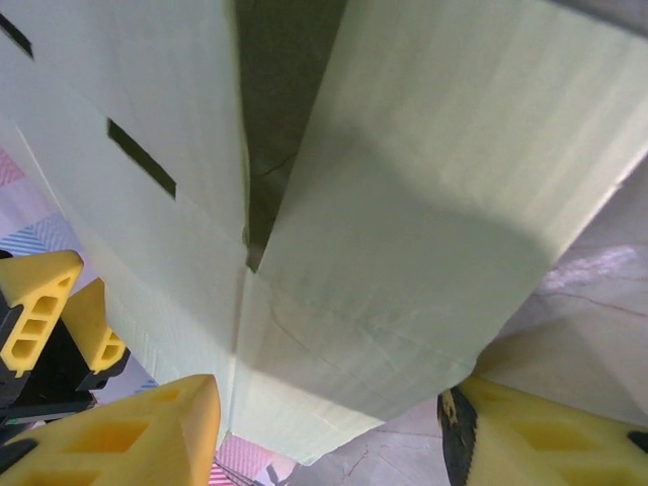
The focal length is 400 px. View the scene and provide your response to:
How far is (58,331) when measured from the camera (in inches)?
9.90

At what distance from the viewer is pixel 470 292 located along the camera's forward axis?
0.206 feet

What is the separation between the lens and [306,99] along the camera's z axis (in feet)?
0.20

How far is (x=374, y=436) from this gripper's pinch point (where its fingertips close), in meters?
0.05

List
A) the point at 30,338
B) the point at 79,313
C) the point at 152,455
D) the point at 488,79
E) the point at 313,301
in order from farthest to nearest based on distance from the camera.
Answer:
the point at 79,313
the point at 30,338
the point at 313,301
the point at 152,455
the point at 488,79

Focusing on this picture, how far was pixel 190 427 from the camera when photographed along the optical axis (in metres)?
0.08

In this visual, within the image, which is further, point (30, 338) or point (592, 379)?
point (30, 338)

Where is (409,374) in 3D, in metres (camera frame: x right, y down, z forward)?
(0.020, 0.028, 0.086)

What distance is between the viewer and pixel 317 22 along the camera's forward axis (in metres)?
0.05

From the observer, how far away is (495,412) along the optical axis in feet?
0.23

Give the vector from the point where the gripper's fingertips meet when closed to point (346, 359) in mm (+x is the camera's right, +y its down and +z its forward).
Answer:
(5, -8, 1)

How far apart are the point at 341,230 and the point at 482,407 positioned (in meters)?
0.04

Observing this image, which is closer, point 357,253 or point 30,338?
point 357,253

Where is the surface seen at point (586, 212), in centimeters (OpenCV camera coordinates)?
(3.1, -0.4, 4.6)

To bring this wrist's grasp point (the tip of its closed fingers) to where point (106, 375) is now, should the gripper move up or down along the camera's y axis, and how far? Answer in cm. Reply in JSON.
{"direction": "down", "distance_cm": 4.8}

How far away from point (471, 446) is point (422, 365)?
0.02 m

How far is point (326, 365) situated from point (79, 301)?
0.709 ft

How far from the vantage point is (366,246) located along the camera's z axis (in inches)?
2.62

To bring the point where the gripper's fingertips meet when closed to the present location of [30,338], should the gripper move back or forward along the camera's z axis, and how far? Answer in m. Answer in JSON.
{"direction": "forward", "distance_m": 0.110}

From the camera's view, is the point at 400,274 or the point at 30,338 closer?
the point at 400,274

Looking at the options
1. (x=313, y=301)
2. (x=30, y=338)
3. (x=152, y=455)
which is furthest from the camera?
(x=30, y=338)

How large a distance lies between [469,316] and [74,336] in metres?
0.26

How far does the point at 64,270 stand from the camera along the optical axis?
21.0cm

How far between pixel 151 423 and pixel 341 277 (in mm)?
42

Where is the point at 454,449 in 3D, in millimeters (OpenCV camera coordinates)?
(29, 44, 85)

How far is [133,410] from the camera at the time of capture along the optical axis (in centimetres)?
7.3

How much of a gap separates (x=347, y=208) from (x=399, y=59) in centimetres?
2.4
